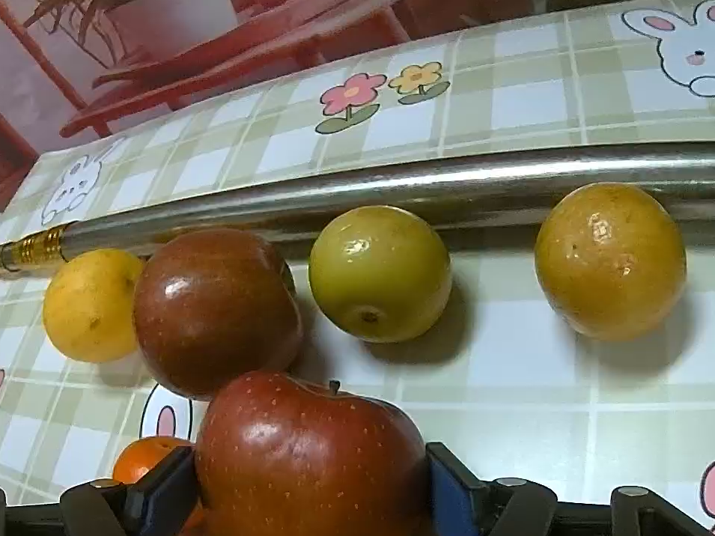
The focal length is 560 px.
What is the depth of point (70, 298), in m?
0.238
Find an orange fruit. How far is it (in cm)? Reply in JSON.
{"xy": [611, 266], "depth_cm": 13.3}
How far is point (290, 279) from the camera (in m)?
0.203
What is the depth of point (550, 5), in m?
0.422
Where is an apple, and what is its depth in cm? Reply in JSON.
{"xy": [316, 483], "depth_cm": 11.3}
